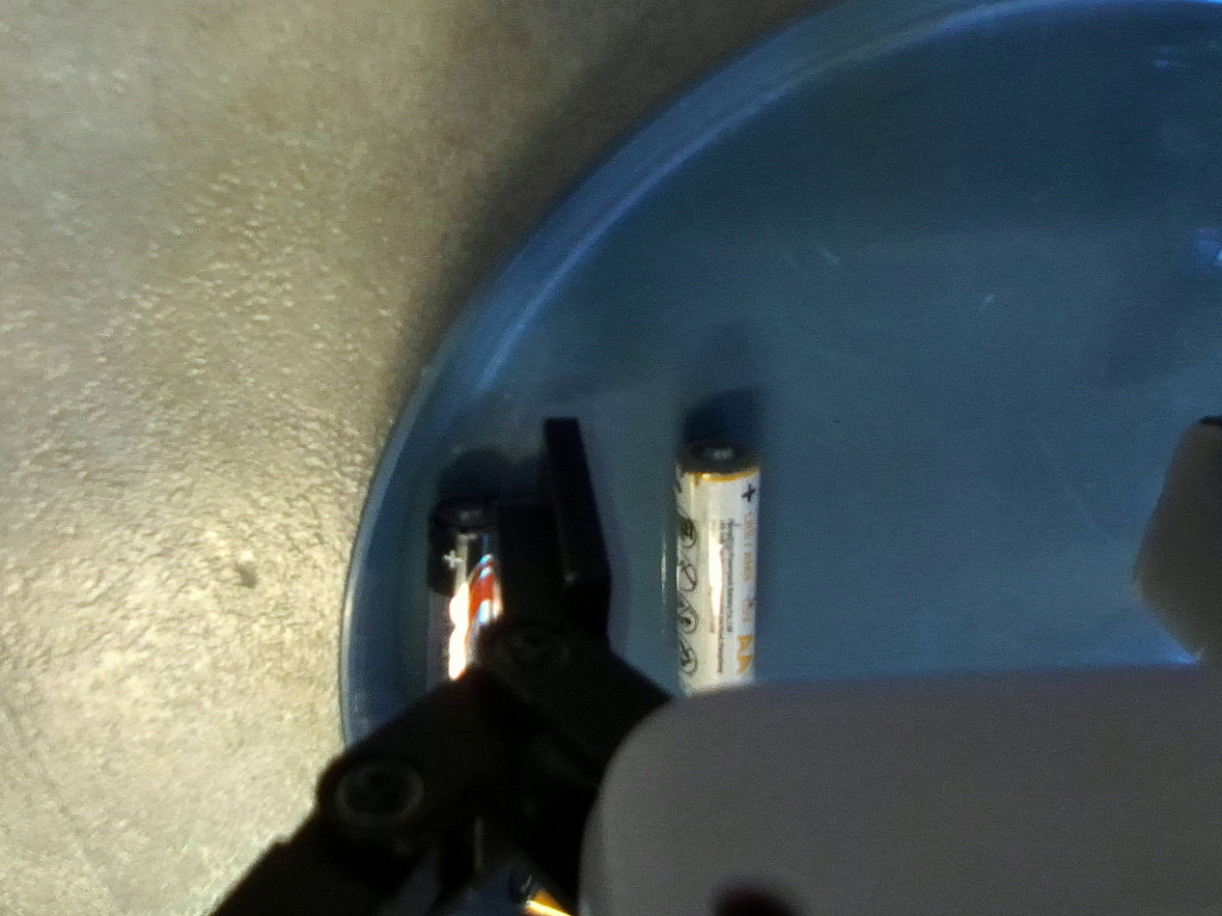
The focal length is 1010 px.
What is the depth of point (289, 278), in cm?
17.1
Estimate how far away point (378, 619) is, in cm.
17.5
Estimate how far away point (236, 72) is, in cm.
15.8
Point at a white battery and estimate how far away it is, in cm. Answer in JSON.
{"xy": [717, 569], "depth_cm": 17.8}
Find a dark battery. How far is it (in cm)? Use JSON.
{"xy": [468, 587], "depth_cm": 17.6}
